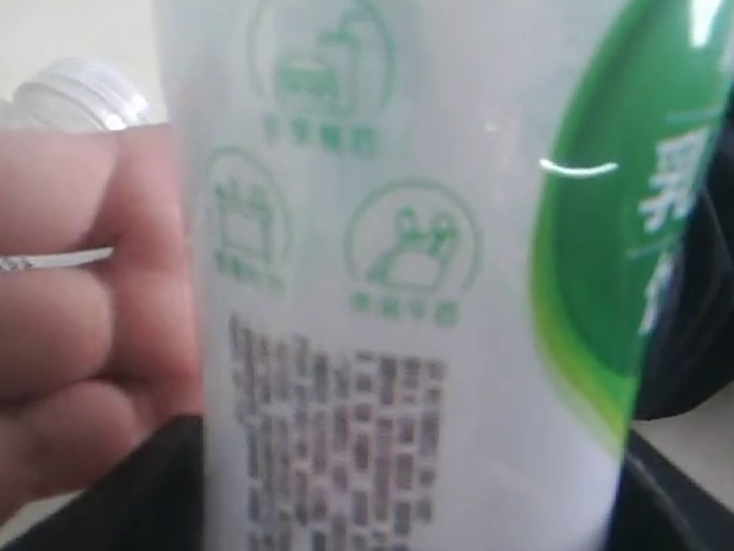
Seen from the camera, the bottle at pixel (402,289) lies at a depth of 70 mm.
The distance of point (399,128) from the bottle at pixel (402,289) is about 15 mm.
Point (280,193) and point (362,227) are 8 mm apart.
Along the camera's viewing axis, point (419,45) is 64 mm out.
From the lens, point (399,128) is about 66 mm away.
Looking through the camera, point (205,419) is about 93 mm away.
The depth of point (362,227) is 69 mm.
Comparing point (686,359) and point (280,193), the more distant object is point (686,359).
